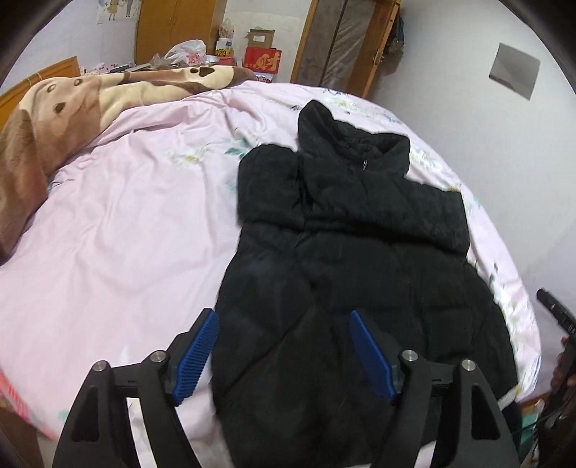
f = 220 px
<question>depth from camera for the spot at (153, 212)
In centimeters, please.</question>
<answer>Roughly 32.3 centimeters.</answer>
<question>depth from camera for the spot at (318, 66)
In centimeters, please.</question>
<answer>Roughly 217.8 centimeters.</answer>
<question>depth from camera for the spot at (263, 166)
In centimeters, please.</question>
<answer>Roughly 34.4 centimeters.</answer>
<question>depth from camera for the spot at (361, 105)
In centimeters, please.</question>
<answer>Roughly 97.2 centimeters.</answer>
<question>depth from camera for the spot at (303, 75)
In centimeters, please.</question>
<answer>Roughly 226.9 centimeters.</answer>
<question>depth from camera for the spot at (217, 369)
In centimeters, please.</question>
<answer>Roughly 17.7 centimeters.</answer>
